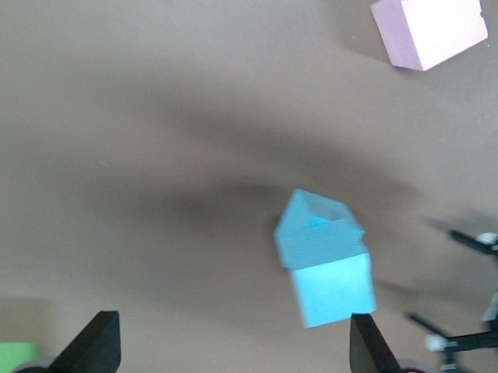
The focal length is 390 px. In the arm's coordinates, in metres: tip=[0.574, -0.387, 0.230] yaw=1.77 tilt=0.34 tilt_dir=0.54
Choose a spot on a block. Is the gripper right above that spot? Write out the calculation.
Block: at (429, 20)
Where the gripper would land: (220, 140)
Gap right in the picture ≈ 0.171 m
Gap up in the picture ≈ 0.108 m
Picture right, in the arm's axes = (cos(yaw), sin(yaw)) = (cos(1.77), sin(1.77)) = (-0.198, 0.980)
Picture up, in the arm's axes = (-sin(yaw), cos(yaw)) = (-0.980, -0.198)
Move = gap right × picture right + gap up × picture up = 0.171 × (-0.198, 0.980) + 0.108 × (-0.980, -0.198) = (-0.140, 0.146) m
New position = tip + move = (0.574, -0.387) + (-0.140, 0.146) = (0.434, -0.241) m
Distance to move = √((-0.140)² + 0.146²) = 0.202 m
Lined up (within 0.02 m)? 0.202 ≥ 0.02, so no
